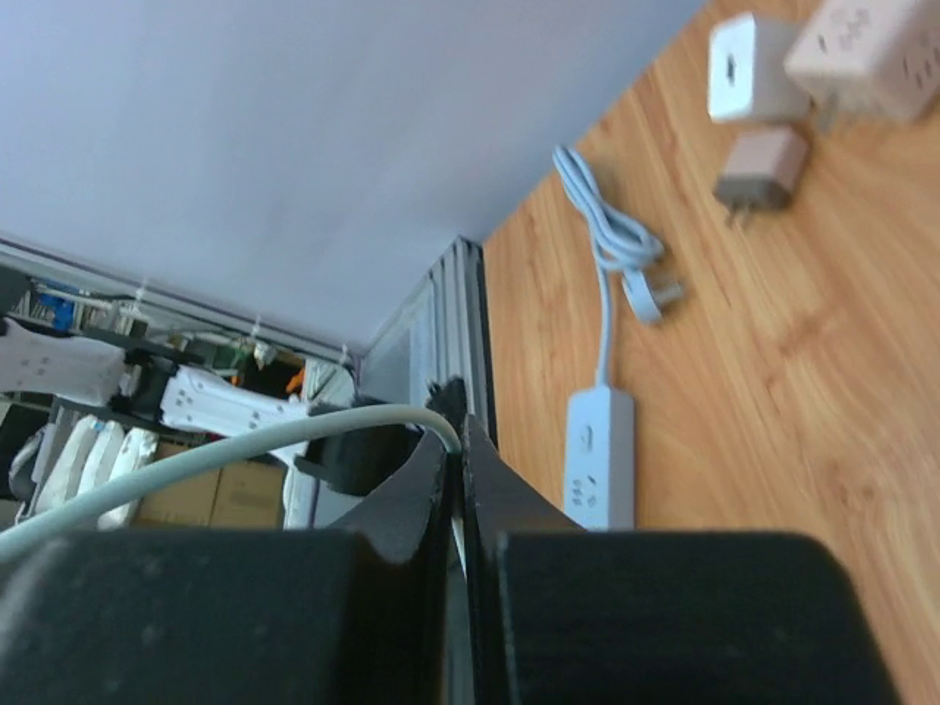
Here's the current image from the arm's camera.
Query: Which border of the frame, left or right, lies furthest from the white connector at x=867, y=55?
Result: left
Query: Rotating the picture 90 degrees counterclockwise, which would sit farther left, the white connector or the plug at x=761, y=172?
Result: the white connector
